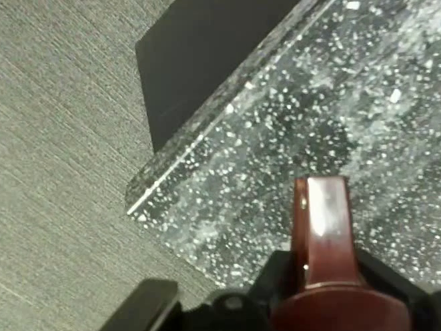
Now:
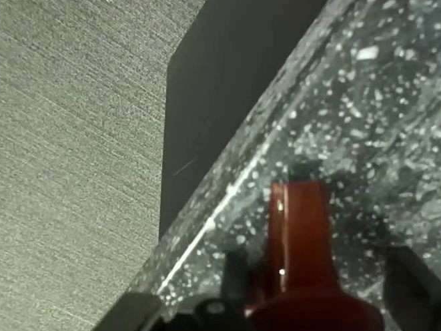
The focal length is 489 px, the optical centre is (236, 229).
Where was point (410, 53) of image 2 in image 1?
[379, 11]
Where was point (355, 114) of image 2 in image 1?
[339, 46]
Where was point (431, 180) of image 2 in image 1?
[379, 105]
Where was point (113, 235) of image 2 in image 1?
[51, 205]
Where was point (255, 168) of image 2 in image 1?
[268, 71]
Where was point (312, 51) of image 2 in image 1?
[315, 0]
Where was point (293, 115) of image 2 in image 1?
[299, 38]
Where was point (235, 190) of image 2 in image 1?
[250, 87]
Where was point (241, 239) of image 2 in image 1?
[247, 125]
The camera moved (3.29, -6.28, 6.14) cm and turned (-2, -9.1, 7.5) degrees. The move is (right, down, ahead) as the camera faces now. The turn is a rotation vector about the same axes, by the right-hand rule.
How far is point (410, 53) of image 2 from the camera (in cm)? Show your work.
Match in image 1: (379, 11)
Lens distortion: small
Corrected for the turn = (379, 11) rotated by (2, 9.1, -7.5) degrees = (437, -47)
Shift in y = -47 - 53 = -100 px
Pixels from centre = -47 - 229 = -276 px
Depth = (focal length × move down - pixels from centre × move ahead) / shift = (489 × (-6.28) - (-276) × 6.14) / (-100) = (-3070.92 - (-1694.64)) / (-100) = -1376.28 / (-100) = 13.8 cm
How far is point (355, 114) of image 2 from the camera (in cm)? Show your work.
Match in image 1: (339, 46)
Lens distortion: small
Corrected for the turn = (339, 46) rotated by (2, 9.1, -7.5) degrees = (398, 0)
Shift in y = 0 - 114 = -114 px
Pixels from centre = 0 - 229 = -229 px
Depth = (focal length × move down - pixels from centre × move ahead) / shift = (489 × (-6.28) - (-229) × 6.14) / (-114) = (-3070.92 - (-1406.06)) / (-114) = -1664.86 / (-114) = 14.6 cm
